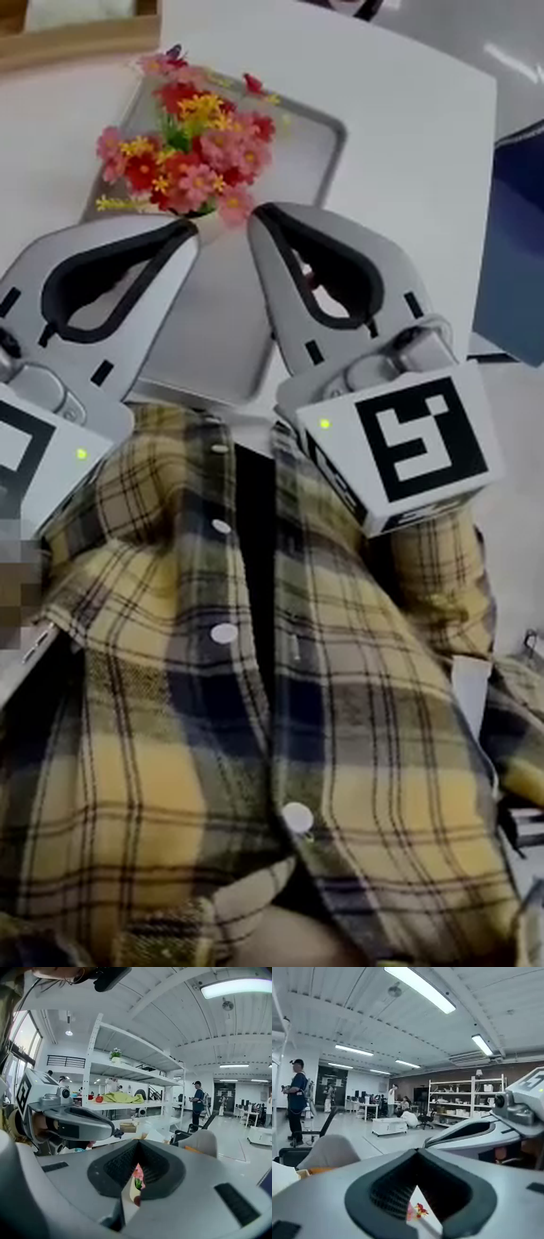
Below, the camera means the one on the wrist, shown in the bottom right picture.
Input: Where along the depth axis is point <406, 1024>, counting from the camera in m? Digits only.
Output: 2.76
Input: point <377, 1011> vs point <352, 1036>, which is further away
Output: point <352, 1036>
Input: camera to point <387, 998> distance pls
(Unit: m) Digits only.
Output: 1.89
